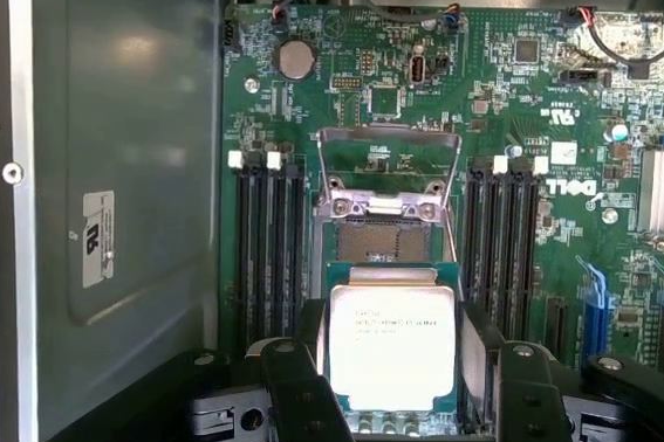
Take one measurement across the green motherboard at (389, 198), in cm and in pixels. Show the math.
Real size ≈ 23.1 cm
Edge pixels: (221, 192), (663, 208)
Size in pixels = √((663 - 221)² + (208 - 192)²) = 442 px
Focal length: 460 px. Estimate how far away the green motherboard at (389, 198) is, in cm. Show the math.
Depth = focal length · real size / size in pixels = 460 · 23.1 / 442 = 24.0 cm
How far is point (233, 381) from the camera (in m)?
0.103
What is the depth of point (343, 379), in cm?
13.9
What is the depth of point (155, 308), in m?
0.193
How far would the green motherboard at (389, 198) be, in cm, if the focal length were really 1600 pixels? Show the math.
Depth = focal length · real size / size in pixels = 1600 · 23.1 / 442 = 83.6 cm
